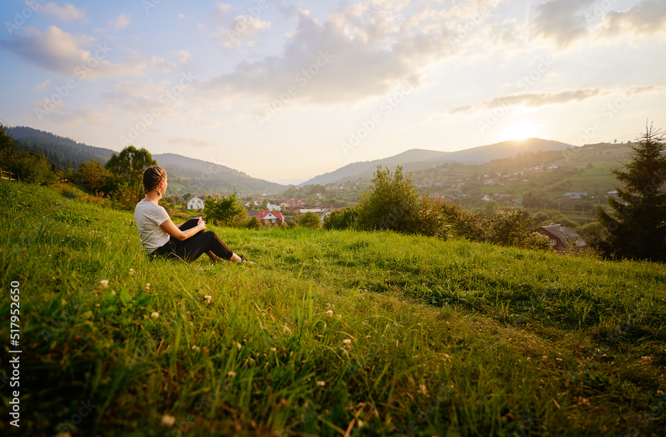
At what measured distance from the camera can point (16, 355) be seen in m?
1.18

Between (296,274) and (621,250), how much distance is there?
2571cm

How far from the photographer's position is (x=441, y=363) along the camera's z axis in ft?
7.10

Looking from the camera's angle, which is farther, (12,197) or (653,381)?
(12,197)

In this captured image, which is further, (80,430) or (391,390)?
(391,390)

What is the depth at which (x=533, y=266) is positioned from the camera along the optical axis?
564cm

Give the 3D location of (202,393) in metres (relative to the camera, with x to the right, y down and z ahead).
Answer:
(-0.69, 0.92, 1.33)

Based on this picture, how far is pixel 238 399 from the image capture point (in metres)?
1.40

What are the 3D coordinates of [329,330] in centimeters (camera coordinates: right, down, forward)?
(-3, 102, 230)

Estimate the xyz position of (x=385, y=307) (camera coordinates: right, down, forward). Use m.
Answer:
(0.79, 1.32, 3.76)

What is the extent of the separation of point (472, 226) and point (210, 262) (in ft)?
85.0

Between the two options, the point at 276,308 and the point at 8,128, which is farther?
the point at 8,128

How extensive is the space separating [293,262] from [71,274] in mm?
4313

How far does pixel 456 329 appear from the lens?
3166mm

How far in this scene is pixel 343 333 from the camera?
7.52 feet

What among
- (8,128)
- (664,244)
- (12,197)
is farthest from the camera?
(8,128)

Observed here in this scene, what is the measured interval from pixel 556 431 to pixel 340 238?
23.5 feet

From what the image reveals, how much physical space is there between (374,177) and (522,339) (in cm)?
1268

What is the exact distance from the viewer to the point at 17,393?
3.60ft

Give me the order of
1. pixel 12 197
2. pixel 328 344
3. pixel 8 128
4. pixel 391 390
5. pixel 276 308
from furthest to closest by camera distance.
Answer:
1. pixel 8 128
2. pixel 12 197
3. pixel 276 308
4. pixel 328 344
5. pixel 391 390

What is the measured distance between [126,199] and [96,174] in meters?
25.3

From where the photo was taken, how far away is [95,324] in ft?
5.07

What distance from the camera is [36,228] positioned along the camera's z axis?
3.34m
